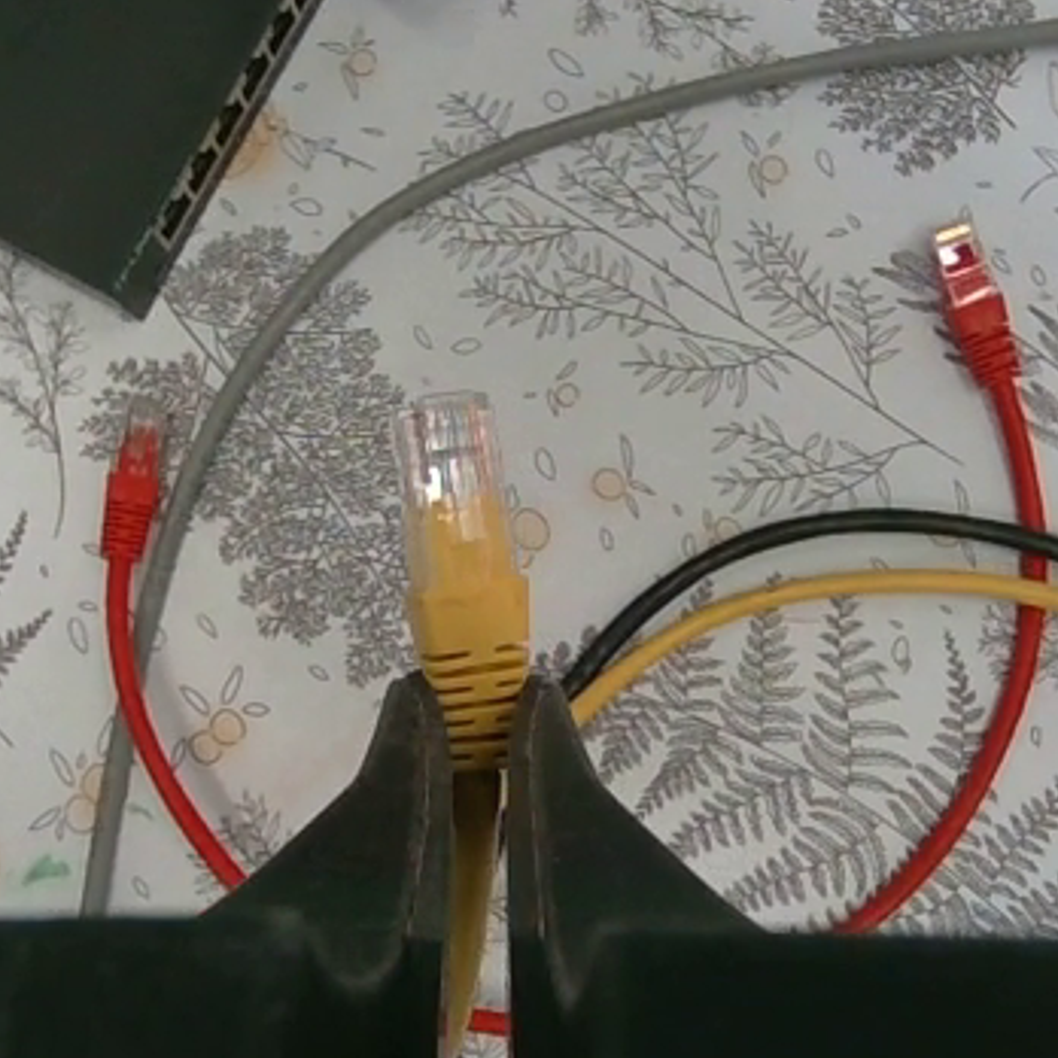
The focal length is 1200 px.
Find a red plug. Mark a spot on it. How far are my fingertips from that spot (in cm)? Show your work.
Where the fingertips would meet: pixel (488, 711), depth ≈ 14.9 cm
Red plug: pixel (974, 302), depth ≈ 30.2 cm
Forward = object depth − fingertip depth = 30.2 − 14.9 = 15.3 cm
Right of the fingertips ≈ 12.2 cm
Down from the fingertips ≈ -8.4 cm
Straight-line distance = √(forward² + right² + down²) = √(15.3² + 12.2² + (-8.4)²) = 21.3 cm
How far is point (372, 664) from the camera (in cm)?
31.7
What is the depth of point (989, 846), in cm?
30.4
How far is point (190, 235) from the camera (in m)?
0.330
